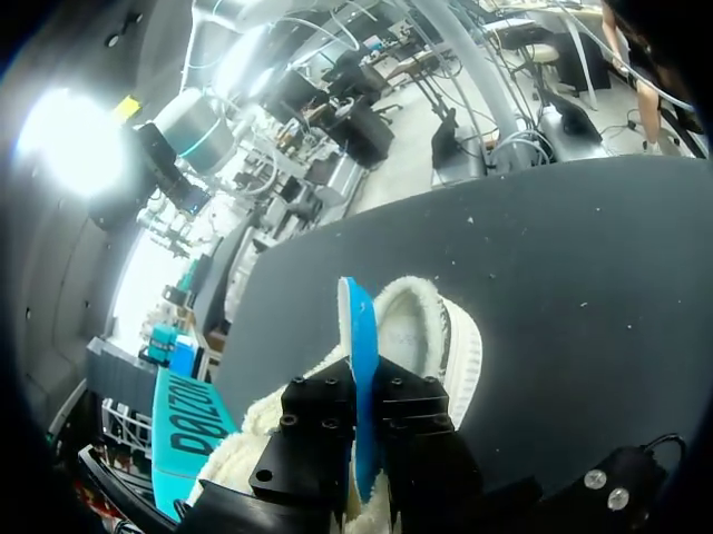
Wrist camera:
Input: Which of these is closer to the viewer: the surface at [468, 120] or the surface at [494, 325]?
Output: surface at [494, 325]
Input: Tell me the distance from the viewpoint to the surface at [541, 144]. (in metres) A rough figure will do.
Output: 0.6
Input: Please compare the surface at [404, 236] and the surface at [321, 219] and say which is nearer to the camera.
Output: surface at [404, 236]
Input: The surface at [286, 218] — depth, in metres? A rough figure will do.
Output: 3.0
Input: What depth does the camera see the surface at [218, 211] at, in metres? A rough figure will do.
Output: 3.9
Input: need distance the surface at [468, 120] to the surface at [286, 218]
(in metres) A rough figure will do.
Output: 2.5
